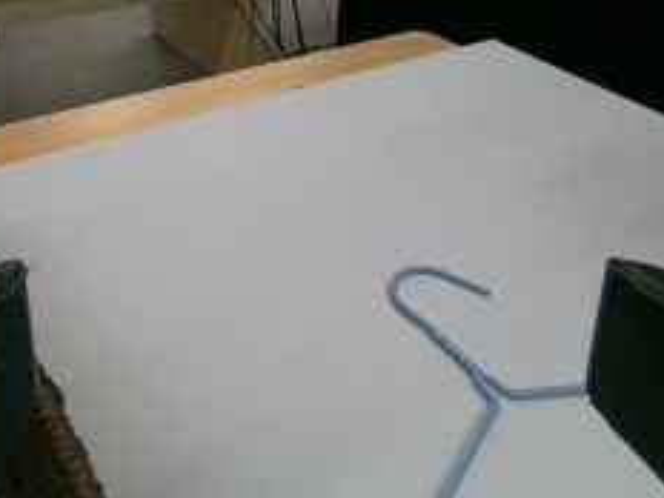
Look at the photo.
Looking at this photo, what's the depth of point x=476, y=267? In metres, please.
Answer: 0.408 m
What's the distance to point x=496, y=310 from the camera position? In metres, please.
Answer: 0.379 m
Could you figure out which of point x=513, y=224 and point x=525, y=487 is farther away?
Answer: point x=513, y=224
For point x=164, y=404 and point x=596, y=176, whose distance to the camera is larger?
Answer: point x=596, y=176
